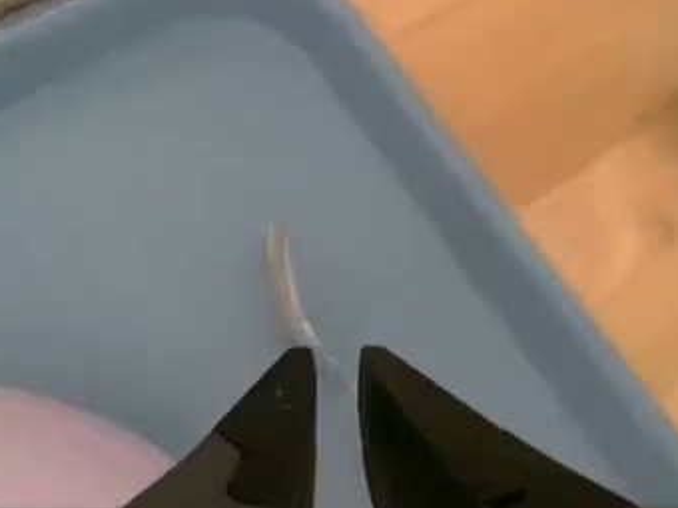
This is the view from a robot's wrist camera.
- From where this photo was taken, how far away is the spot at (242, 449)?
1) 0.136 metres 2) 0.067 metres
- 2)
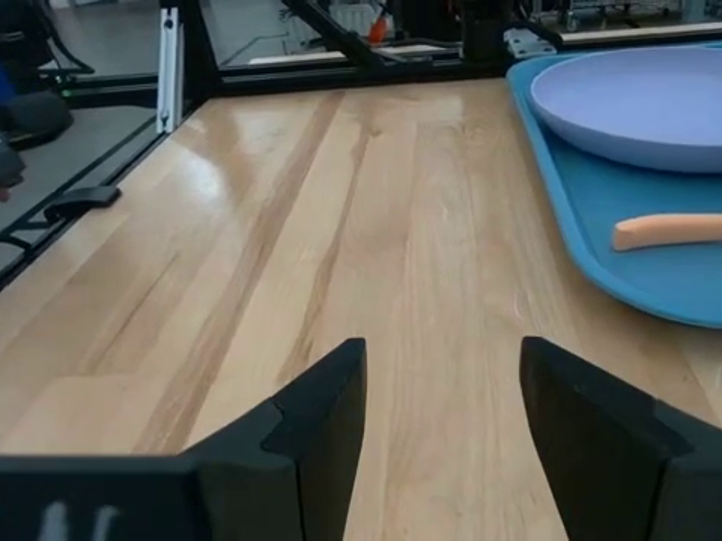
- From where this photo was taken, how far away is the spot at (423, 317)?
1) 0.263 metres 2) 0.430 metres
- 1)
